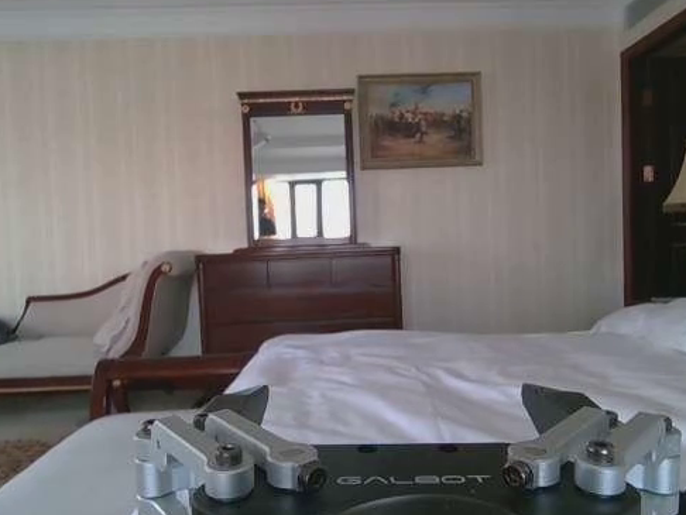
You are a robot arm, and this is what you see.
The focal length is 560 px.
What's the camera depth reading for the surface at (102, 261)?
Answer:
About 365 centimetres
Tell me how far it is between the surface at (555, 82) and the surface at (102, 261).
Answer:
About 320 centimetres
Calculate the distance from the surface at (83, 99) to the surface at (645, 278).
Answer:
About 380 centimetres
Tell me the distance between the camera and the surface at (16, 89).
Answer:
About 363 centimetres
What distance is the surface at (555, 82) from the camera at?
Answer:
About 366 centimetres
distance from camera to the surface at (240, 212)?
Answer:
About 366 centimetres
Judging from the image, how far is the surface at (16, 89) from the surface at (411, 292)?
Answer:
About 285 centimetres
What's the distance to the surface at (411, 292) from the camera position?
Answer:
About 368 centimetres
